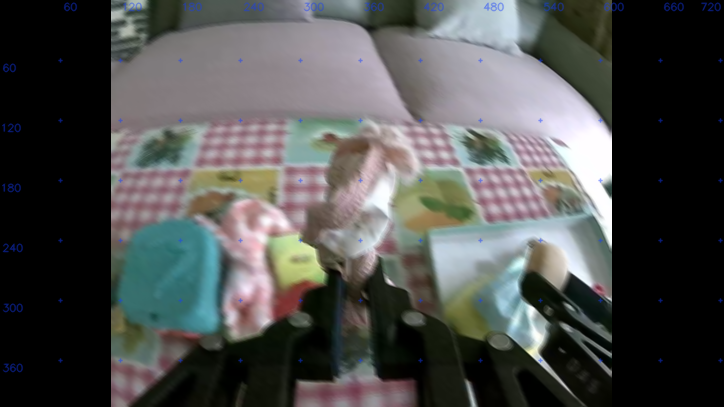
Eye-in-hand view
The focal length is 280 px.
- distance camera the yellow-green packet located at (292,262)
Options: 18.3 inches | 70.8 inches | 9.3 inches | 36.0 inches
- 9.3 inches
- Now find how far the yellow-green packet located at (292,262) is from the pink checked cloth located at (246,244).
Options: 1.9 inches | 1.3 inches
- 1.9 inches
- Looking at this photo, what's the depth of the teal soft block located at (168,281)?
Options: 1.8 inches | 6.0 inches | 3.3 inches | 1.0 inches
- 6.0 inches
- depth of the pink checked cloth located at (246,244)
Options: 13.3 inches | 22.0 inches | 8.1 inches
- 8.1 inches
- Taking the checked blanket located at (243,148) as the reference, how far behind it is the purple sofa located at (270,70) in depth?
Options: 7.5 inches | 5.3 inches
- 5.3 inches
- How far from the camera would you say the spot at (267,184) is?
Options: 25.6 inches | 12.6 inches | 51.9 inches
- 12.6 inches
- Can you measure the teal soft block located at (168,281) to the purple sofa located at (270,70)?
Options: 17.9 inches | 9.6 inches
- 17.9 inches
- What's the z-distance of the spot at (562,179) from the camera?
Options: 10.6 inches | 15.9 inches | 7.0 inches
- 15.9 inches
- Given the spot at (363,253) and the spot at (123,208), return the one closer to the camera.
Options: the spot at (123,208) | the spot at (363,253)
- the spot at (363,253)
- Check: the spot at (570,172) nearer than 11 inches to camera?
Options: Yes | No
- No
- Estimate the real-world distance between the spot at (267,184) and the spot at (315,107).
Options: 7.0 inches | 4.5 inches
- 7.0 inches
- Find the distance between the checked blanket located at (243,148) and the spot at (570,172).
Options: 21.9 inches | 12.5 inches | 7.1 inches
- 21.9 inches
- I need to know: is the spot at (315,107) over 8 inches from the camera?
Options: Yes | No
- Yes
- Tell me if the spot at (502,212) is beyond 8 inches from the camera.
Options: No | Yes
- Yes
